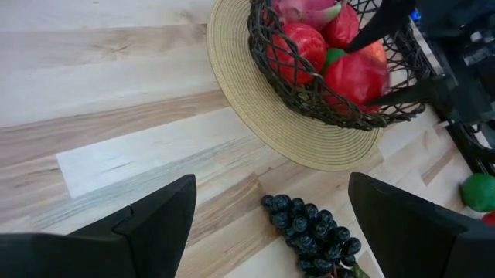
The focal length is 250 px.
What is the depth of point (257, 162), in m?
0.327
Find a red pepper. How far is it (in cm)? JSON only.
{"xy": [305, 35], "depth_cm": 32.2}
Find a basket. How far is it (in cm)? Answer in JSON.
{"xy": [403, 45], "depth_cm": 64.7}
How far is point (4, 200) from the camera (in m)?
0.202
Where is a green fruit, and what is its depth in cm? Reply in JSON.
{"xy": [478, 185], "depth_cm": 51.6}
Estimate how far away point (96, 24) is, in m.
0.286
